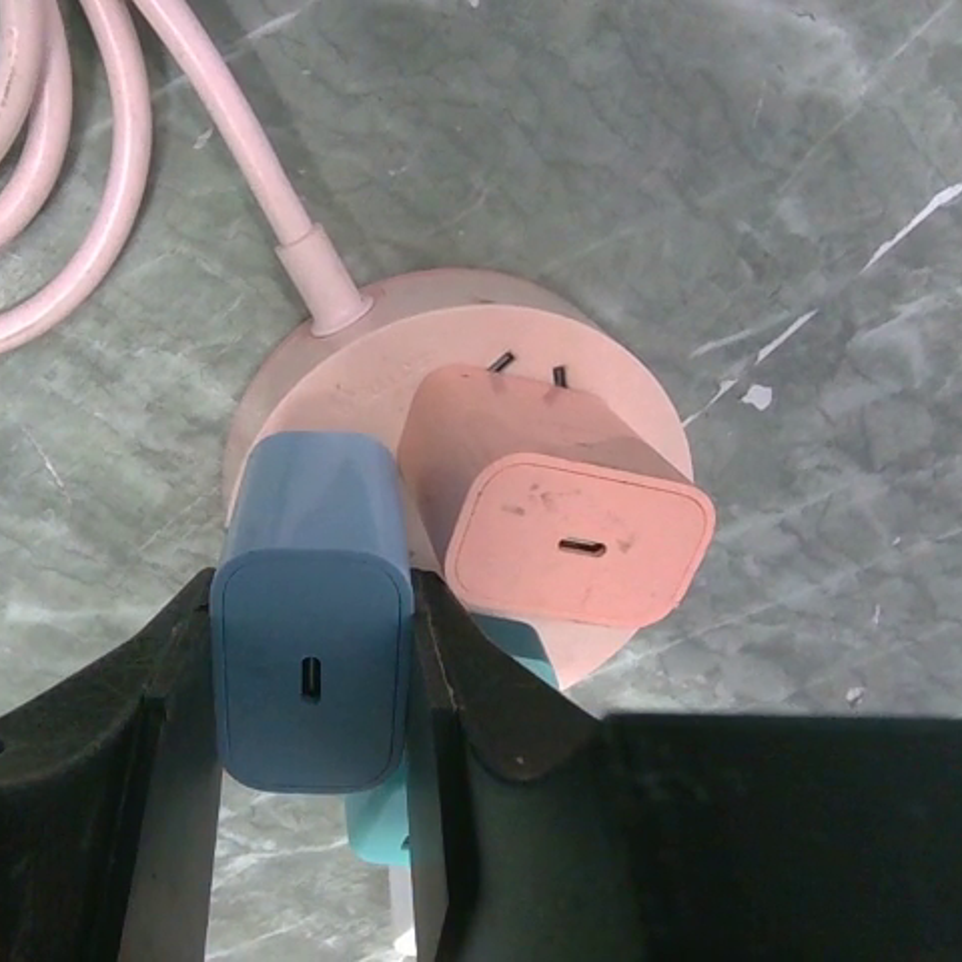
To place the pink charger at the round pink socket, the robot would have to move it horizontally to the left in the image.
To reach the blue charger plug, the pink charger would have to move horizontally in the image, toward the left.
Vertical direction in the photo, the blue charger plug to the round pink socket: up.
